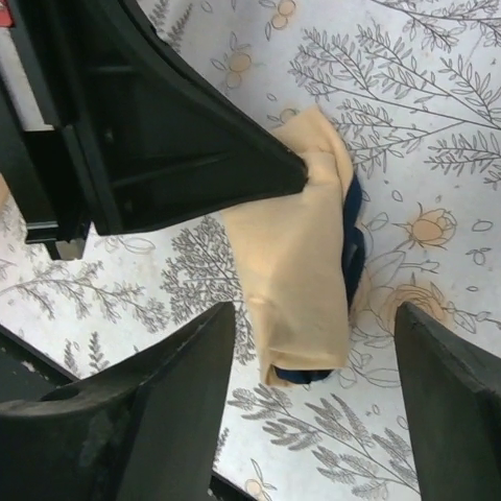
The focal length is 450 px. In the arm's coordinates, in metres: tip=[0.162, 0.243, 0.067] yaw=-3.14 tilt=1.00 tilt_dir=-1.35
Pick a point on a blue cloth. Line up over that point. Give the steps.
Blue cloth: at (355, 245)
Going straight down, the gripper lands at: (340, 308)
Error right in the picture ≈ 0.000 m
Error up in the picture ≈ 0.028 m
Picture right, in the arm's axes = (cos(yaw), sin(yaw)) = (cos(-3.14), sin(-3.14)) = (-1.000, -0.002)
Picture up, in the arm's axes = (-sin(yaw), cos(yaw)) = (0.002, -1.000)
Move = error right × picture right + error up × picture up = 0.000 × (-1.000, -0.002) + 0.028 × (0.002, -1.000) = (0.000, -0.028) m
Target = tip + move = (0.162, 0.243) + (0.000, -0.028) = (0.162, 0.215) m
Length of the move = √(0.000² + (-0.028)²) = 0.028 m
Lined up to begin with (within 0.02 m)? 0.028 ≥ 0.02, so no
